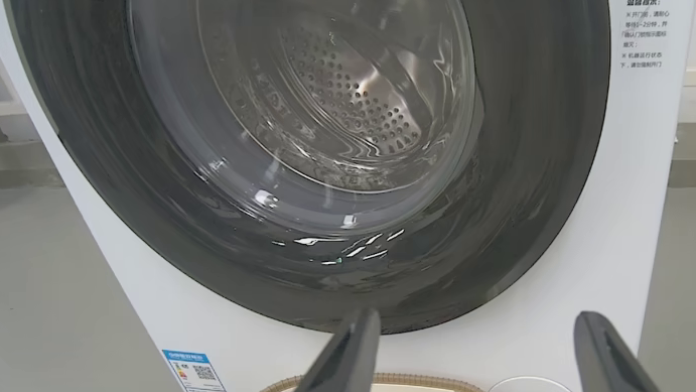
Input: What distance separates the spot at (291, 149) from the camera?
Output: Roughly 0.511 m.
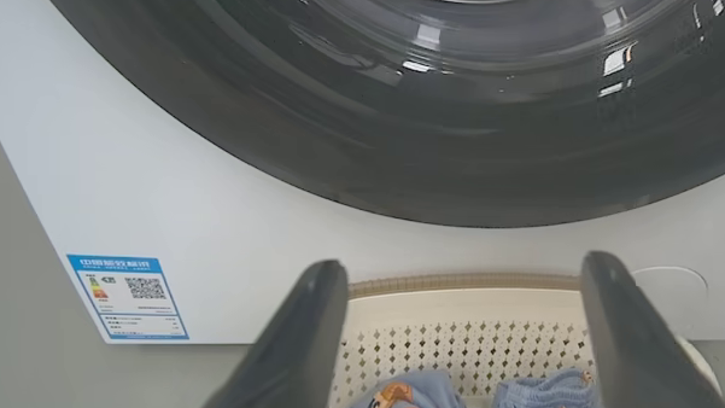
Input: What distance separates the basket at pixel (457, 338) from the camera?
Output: Roughly 0.489 m.
